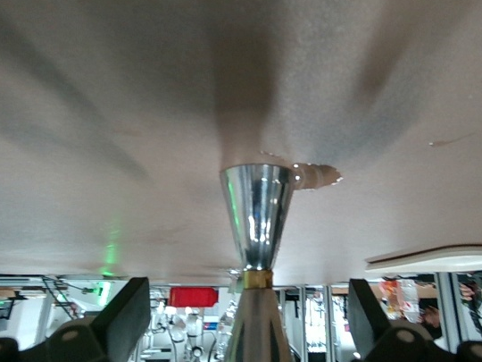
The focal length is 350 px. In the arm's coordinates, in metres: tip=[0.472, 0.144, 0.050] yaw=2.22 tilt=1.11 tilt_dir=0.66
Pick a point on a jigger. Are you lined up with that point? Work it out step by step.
Jigger: pixel (256, 218)
Going straight down, the gripper lands at: (248, 288)
Gap right in the picture ~ 0.004 m
Gap up in the picture ~ 0.014 m
Picture right, in the arm's axes = (cos(yaw), sin(yaw)) = (cos(2.22), sin(2.22)) = (-0.605, 0.797)
Picture up, in the arm's axes = (-sin(yaw), cos(yaw)) = (-0.797, -0.605)
Move = gap right * picture right + gap up * picture up = 0.004 * (-0.605, 0.797) + 0.014 * (-0.797, -0.605) = (-0.014, -0.005) m
Goal = tip + move = (0.472, 0.144) + (-0.014, -0.005) = (0.458, 0.139) m
Distance to move = sqrt((-0.014)**2 + (-0.005)**2) = 0.015 m
Lined up (within 0.02 m)? 0.015 < 0.02, so yes
